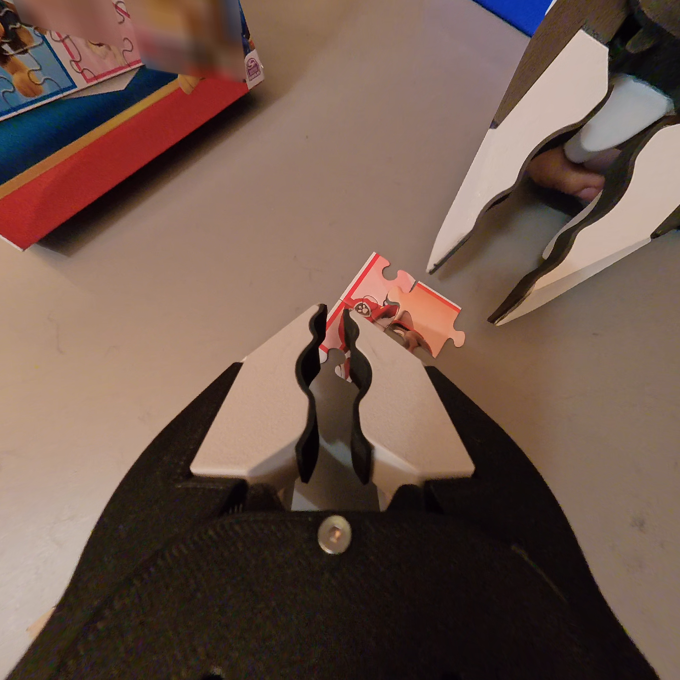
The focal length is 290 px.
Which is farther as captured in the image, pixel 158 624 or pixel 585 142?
pixel 585 142

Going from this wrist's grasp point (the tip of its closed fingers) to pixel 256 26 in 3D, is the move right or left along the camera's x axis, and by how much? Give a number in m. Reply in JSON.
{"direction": "left", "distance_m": 0.067}

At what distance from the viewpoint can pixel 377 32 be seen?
24.5 cm

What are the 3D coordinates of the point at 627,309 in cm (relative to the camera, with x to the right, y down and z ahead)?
(19.6, -2.1, 19.5)

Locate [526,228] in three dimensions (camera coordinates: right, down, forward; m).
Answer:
(0.133, -0.080, 0.205)

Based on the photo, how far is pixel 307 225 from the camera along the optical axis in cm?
18.4

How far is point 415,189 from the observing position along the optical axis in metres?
0.20

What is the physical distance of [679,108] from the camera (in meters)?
0.11

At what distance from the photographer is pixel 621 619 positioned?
14.1 cm

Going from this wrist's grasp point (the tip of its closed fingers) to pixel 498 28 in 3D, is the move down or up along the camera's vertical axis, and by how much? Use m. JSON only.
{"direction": "up", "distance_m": 0.276}

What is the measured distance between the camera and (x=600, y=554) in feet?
0.49

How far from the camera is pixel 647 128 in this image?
5.02 inches

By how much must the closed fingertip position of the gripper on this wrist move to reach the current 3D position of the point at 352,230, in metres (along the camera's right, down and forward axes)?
(0.008, -0.058, 0.035)

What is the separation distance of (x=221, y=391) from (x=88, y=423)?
104 millimetres

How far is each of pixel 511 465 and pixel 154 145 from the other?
22.4cm

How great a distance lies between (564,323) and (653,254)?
0.10m

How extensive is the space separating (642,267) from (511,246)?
101 mm

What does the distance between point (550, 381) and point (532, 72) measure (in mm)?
154

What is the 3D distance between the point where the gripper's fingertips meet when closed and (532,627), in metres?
0.13

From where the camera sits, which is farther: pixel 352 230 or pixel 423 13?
pixel 423 13

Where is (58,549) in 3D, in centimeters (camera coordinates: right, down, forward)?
(-12.1, 9.0, 12.3)

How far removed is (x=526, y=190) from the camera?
0.704 feet

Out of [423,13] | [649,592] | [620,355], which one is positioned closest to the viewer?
[649,592]

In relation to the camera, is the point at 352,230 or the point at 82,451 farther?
the point at 352,230

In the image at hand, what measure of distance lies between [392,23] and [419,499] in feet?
1.20

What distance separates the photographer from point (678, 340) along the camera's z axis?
0.19 meters

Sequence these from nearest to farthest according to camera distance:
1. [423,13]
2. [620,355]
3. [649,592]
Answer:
[649,592], [620,355], [423,13]
